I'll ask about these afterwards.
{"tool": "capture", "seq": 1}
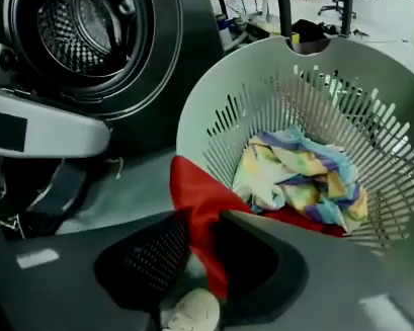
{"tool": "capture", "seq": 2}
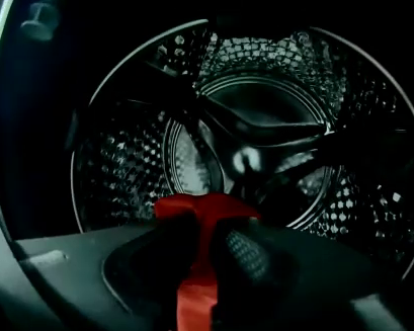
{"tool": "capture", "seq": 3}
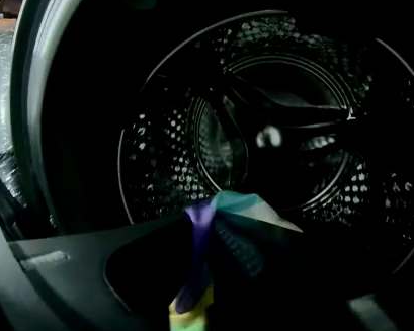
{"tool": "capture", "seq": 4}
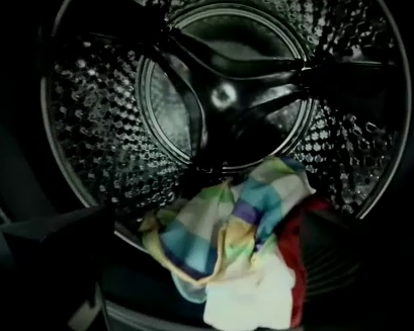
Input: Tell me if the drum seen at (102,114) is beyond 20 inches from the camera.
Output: No.
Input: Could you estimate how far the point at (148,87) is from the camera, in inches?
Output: 15.7 inches.
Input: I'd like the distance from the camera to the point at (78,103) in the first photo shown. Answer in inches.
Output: 12.9 inches.
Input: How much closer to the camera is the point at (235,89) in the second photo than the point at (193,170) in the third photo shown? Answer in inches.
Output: 5.5 inches.
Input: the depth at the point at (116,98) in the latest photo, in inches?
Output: 12.5 inches.
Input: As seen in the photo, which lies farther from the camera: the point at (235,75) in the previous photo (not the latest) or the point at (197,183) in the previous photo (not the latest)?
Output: The point at (197,183) in the previous photo (not the latest).
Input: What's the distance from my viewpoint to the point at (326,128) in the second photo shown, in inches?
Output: 12.3 inches.
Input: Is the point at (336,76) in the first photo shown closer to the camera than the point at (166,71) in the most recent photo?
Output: Yes.
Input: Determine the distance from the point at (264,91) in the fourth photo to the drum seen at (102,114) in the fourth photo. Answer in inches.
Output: 16.0 inches.
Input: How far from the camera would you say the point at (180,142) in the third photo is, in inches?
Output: 18.1 inches.
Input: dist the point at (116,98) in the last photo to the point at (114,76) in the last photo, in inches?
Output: 2.2 inches.
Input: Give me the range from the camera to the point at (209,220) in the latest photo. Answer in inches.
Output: 7.1 inches.
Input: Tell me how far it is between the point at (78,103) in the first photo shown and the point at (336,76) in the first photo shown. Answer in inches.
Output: 24.1 inches.
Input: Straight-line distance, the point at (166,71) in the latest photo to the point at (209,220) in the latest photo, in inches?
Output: 15.5 inches.
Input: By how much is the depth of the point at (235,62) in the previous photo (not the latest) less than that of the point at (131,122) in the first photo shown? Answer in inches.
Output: 2.3 inches.
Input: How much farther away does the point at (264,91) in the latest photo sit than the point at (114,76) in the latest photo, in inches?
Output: 2.9 inches.
